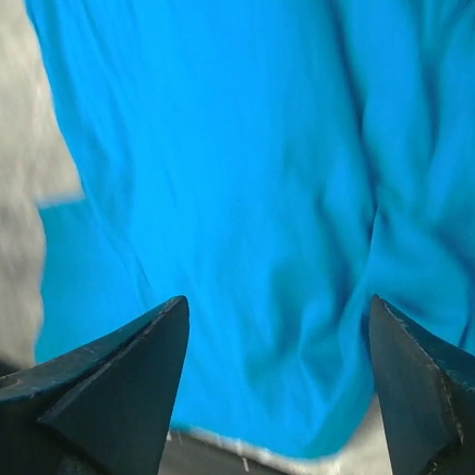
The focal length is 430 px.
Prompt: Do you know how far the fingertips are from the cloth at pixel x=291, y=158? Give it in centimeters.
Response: Around 16.7cm, I'd say.

